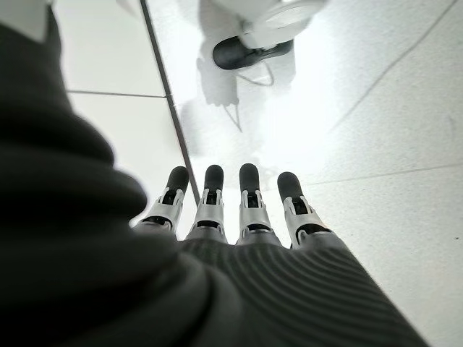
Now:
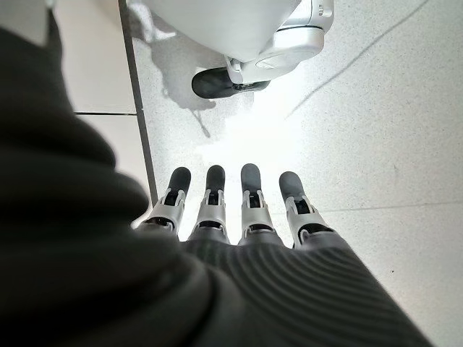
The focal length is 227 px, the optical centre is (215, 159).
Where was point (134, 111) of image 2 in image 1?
[163, 94]
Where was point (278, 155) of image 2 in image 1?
[311, 122]
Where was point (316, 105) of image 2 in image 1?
[348, 62]
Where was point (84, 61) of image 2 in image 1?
[112, 46]
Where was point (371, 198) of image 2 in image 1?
[424, 157]
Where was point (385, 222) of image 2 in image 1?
[444, 182]
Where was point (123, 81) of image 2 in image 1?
[149, 66]
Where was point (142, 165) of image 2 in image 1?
[174, 144]
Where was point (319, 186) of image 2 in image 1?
[360, 150]
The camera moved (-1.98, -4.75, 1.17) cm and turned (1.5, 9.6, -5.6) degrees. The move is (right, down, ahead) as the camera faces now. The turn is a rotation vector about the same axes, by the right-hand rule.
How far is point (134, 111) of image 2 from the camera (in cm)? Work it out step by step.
In image 1: (163, 94)
Lens distortion: small
With the camera's turn undone = (163, 94) rotated by (-1.5, -9.6, 5.6) degrees = (128, 90)
Shift in y = 90 − 111 = -21 px
Pixels from centre = 90 − 159 = -69 px
Depth = (focal length × move down − pixels from centre × move ahead) / shift = (227 × (-4.75) − (-69) × 1.17) / (-21) = (-1078.25 − (-80.73)) / (-21) = -997.52 / (-21) = 47.5 cm
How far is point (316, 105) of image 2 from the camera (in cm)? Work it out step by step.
In image 1: (348, 62)
Lens distortion: too large to triangulate
Estimated depth ≈ 56.9 cm
